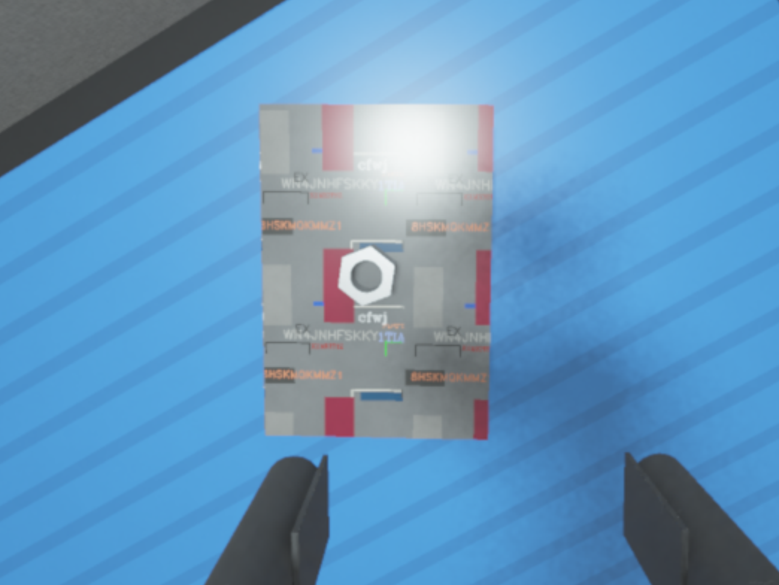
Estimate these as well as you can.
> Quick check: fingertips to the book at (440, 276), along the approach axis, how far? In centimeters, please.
24.7 centimeters.
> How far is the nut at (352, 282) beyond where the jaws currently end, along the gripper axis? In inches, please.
9.3 inches.
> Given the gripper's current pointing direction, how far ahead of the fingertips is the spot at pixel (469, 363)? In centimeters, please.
24.7 centimeters.
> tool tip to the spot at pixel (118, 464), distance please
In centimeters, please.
37.1 centimeters.
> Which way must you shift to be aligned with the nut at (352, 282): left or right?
Left.
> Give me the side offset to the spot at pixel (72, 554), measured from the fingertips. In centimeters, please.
Left: 26.2 centimeters.
